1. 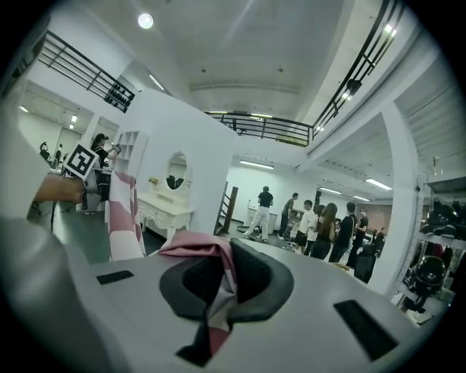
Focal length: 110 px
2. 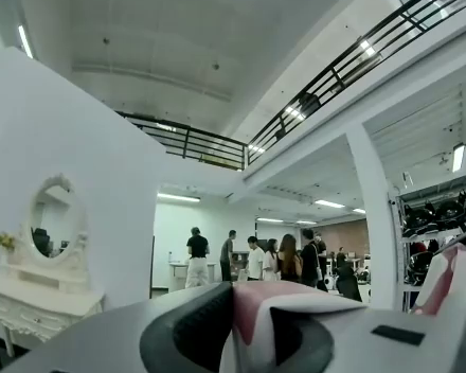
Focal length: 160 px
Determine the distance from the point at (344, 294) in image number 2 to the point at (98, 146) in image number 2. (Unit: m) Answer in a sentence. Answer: As the crow flies, the point at (344, 294) in image number 2 to the point at (98, 146) in image number 2 is 3.25 metres.
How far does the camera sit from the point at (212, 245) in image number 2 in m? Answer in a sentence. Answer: The range from the camera to the point at (212, 245) in image number 2 is 3.99 metres.
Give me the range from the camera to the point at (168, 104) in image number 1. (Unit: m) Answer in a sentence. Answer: The point at (168, 104) in image number 1 is at a depth of 1.87 metres.
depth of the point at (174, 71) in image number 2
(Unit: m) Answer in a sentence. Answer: Seen from the camera, the point at (174, 71) in image number 2 lies at a depth of 4.17 metres.
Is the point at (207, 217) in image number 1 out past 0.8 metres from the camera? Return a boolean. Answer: true
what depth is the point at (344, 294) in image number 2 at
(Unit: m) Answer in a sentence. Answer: The distance from the camera to the point at (344, 294) in image number 2 is 1.61 metres.
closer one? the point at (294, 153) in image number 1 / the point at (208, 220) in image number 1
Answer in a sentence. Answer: Between the point at (208, 220) in image number 1 and the point at (294, 153) in image number 1, the nearer to the camera turns out to be the point at (208, 220) in image number 1.
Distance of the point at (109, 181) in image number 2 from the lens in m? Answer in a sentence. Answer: The camera sees the point at (109, 181) in image number 2 at a depth of 1.14 metres.
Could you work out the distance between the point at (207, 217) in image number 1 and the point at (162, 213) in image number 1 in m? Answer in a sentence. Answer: A string stretched from the point at (207, 217) in image number 1 to the point at (162, 213) in image number 1 would measure 0.65 metres.
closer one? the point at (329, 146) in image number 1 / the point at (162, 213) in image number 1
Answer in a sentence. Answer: The point at (329, 146) in image number 1 and the point at (162, 213) in image number 1 differ in depth, and the closer of them is the point at (162, 213) in image number 1.
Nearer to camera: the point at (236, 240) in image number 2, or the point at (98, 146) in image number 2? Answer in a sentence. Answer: Comparing the point at (236, 240) in image number 2 and the point at (98, 146) in image number 2, the smaller distance from the camera belongs to the point at (98, 146) in image number 2.
